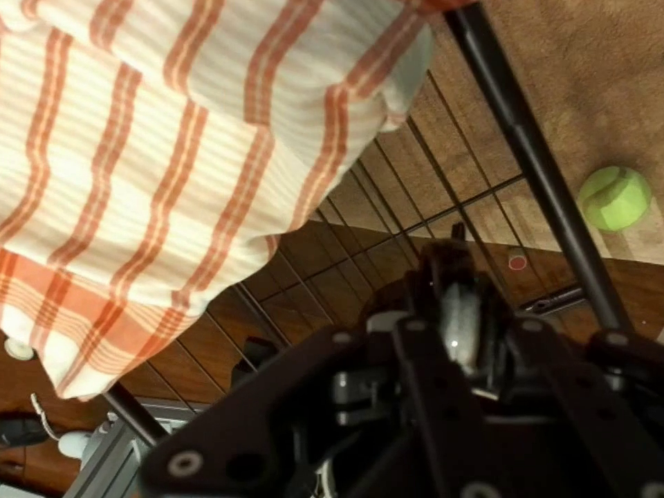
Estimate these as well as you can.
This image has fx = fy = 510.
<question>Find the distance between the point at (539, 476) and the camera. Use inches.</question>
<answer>Approx. 3.2in</answer>
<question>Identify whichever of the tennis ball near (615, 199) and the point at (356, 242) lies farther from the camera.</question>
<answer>The point at (356, 242)</answer>
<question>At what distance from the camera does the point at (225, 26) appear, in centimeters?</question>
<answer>Approx. 16.4cm</answer>
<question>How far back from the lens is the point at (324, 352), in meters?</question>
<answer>Approx. 0.114m</answer>
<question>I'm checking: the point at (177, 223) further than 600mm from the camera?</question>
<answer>Nope</answer>
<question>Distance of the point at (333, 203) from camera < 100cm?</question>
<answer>Yep</answer>
